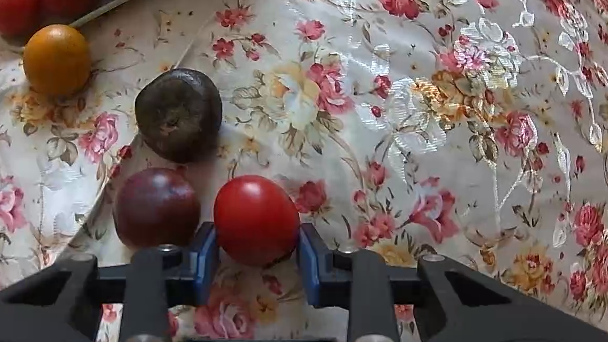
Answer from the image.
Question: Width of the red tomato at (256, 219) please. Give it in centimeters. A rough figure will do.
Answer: My estimate is 3 centimeters.

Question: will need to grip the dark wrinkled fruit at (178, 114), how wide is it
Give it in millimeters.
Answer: Maybe 39 millimeters.

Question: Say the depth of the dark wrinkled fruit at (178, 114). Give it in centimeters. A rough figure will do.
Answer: Estimated at 16 centimeters.

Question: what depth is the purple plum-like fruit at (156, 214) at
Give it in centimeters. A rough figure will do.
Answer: About 15 centimeters.

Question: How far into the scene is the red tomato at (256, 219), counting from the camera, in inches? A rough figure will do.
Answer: Its depth is about 5 inches.

